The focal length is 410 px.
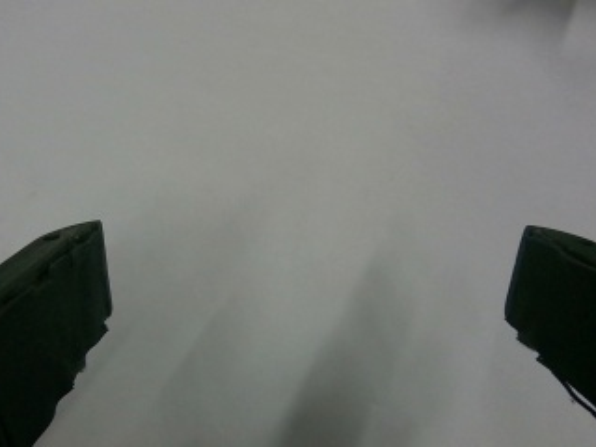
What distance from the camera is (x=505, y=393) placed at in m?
0.143

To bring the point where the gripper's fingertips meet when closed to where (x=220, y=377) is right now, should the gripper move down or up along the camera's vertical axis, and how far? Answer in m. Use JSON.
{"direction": "down", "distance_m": 0.041}

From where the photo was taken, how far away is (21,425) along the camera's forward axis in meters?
0.059

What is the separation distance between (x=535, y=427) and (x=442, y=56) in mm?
193

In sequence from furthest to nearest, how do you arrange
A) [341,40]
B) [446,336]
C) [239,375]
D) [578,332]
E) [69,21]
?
[341,40], [69,21], [446,336], [239,375], [578,332]

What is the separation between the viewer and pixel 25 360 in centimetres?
6.0

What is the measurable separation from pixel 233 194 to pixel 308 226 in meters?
0.032

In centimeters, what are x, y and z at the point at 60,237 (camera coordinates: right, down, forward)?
(-4.7, 0.3, 7.6)

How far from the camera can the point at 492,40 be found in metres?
0.258

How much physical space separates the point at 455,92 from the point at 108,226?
0.619ft

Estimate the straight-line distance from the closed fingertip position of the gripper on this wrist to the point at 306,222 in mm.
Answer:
49

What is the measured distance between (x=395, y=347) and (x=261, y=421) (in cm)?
5.3

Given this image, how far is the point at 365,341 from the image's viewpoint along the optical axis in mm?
142

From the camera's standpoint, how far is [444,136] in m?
0.204

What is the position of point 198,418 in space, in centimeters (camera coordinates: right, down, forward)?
(-3.0, 5.8, 11.8)

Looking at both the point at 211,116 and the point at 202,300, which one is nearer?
the point at 202,300

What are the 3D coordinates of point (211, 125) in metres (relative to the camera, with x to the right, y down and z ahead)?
(-0.039, -0.044, 0.178)

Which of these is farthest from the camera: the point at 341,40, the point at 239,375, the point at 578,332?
the point at 341,40

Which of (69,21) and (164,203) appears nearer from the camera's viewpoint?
(164,203)

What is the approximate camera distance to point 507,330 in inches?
6.15

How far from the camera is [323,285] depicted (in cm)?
14.9

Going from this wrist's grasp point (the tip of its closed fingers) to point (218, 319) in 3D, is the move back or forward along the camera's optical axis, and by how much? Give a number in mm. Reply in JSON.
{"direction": "forward", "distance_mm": 21}

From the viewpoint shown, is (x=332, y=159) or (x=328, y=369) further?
(x=332, y=159)

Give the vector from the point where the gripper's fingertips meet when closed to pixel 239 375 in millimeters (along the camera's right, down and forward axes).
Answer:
(-20, 41, 13)

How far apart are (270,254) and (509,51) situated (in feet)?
0.688

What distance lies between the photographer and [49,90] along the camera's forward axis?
171mm

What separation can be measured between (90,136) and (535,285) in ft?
0.533
